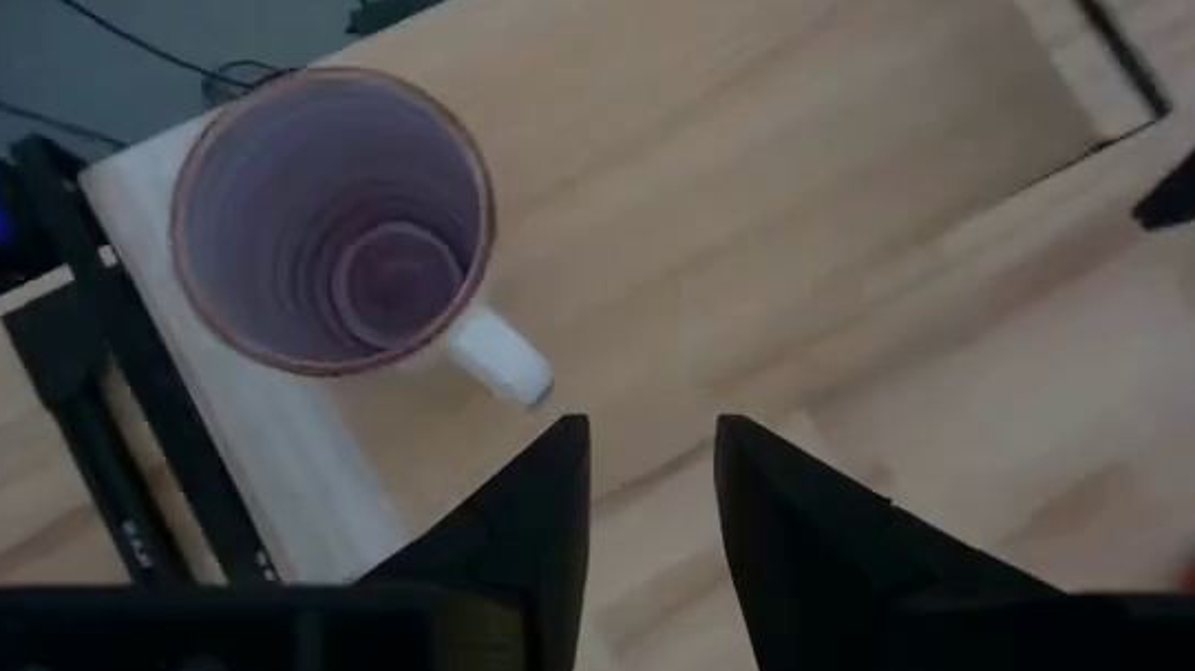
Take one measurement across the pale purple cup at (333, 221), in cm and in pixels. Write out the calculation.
True span ~ 8.4 cm
Opposite edges: (171, 221), (491, 221)
Span in pixels = 491 - 171 = 320 px
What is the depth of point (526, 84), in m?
0.308
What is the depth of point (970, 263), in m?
0.461
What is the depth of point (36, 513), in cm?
40.9
